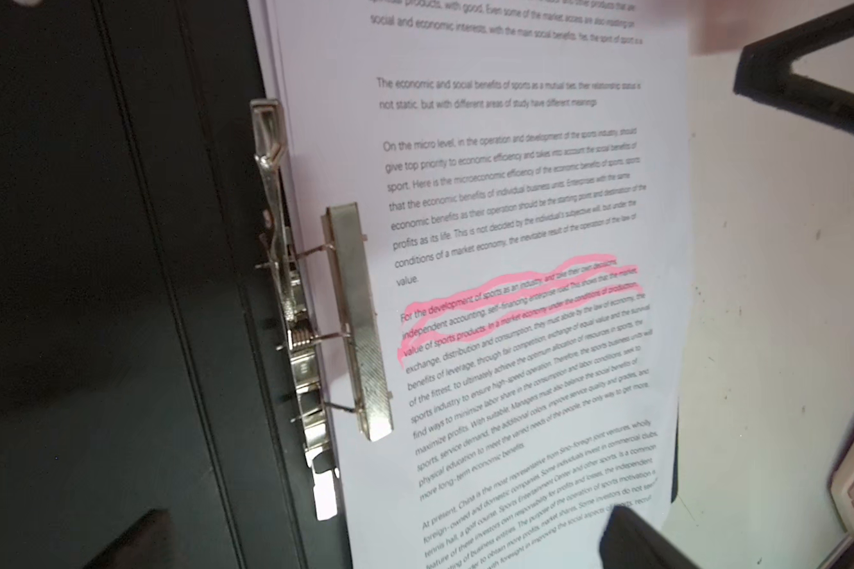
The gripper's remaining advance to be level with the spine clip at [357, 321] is 2.0 inches.
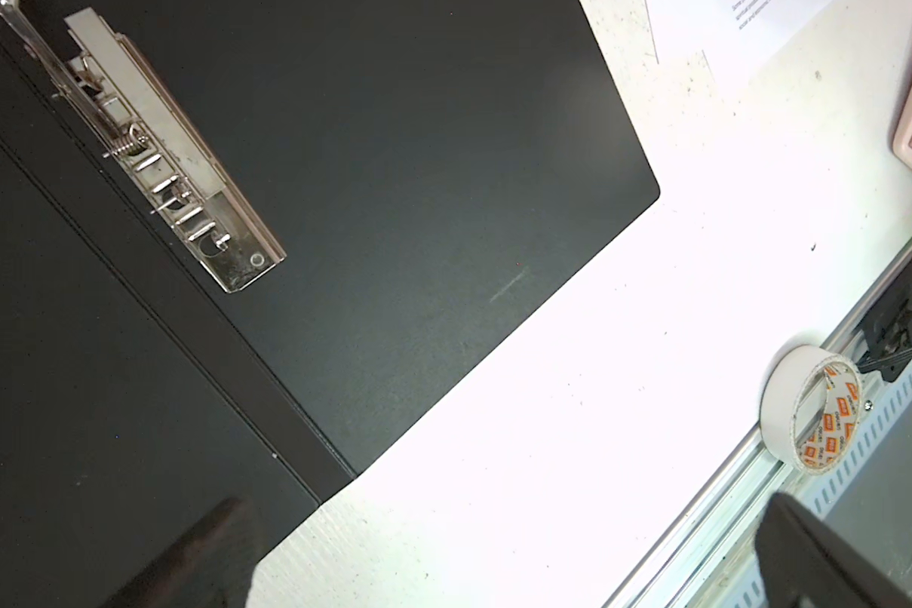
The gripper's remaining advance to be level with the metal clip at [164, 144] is 4.7 inches.
